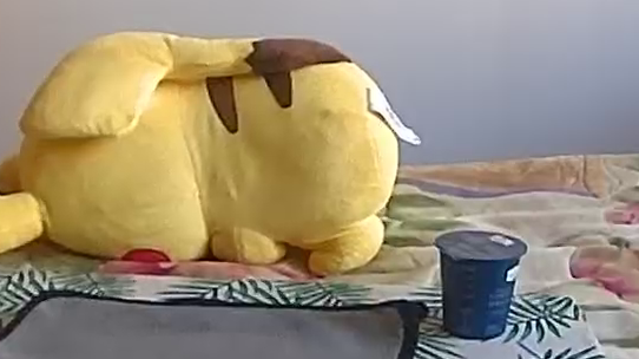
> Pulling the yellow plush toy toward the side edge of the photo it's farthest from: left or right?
Right
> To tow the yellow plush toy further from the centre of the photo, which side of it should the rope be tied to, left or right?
Left
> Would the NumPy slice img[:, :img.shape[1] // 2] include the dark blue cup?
No
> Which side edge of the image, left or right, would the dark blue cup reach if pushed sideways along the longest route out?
Left
